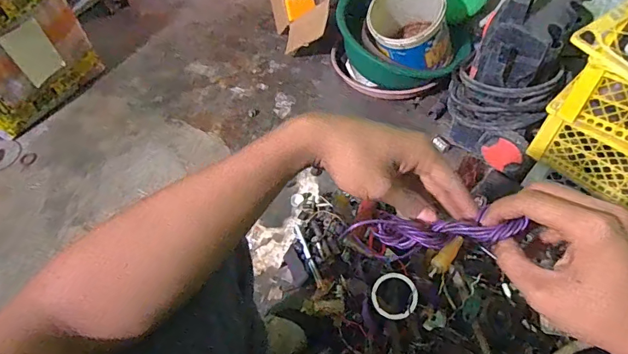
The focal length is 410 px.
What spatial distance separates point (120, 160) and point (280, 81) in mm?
477

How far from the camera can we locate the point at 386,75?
3.581ft

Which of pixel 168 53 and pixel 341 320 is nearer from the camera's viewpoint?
pixel 341 320

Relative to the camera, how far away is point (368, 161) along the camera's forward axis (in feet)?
1.05

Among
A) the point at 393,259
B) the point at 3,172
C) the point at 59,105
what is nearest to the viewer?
the point at 393,259

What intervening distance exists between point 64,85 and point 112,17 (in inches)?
13.35

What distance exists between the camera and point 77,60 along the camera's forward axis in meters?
1.11

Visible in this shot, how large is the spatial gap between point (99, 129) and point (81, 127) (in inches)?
1.88

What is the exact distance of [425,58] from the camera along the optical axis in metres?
1.02

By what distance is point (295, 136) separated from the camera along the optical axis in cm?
31.3

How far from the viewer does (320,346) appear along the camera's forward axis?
30.17 inches

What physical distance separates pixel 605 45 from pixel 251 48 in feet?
3.02

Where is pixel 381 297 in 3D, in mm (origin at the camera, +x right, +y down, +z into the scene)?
(122, 217, 745)

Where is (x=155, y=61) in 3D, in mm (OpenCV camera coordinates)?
(-471, -342, 1229)

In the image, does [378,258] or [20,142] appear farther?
[20,142]

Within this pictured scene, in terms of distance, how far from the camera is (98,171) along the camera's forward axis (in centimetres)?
100.1

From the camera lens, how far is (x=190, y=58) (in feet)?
4.08

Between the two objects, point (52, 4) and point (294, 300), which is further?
point (52, 4)

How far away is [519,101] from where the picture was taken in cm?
87.8

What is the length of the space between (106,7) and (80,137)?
536 mm

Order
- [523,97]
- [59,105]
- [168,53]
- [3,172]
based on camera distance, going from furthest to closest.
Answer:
[168,53]
[59,105]
[3,172]
[523,97]

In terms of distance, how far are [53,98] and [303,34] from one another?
27.22 inches

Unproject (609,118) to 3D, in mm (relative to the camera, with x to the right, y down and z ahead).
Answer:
(496, -98, 693)
